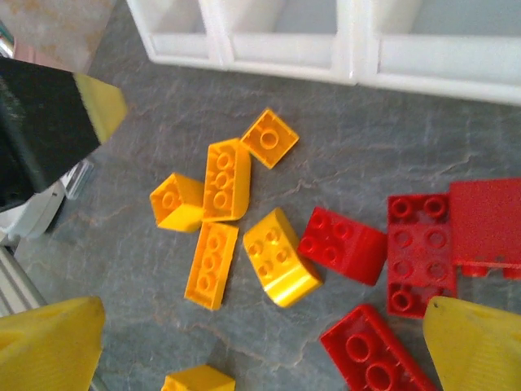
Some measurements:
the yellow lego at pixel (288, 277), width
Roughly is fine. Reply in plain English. 3 centimetres, roughly.
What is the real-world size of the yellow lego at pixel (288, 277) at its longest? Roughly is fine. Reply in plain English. I'd put the yellow lego at pixel (288, 277) at 6 centimetres.
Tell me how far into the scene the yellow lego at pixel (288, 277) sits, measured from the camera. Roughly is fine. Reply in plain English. Close to 20 centimetres.
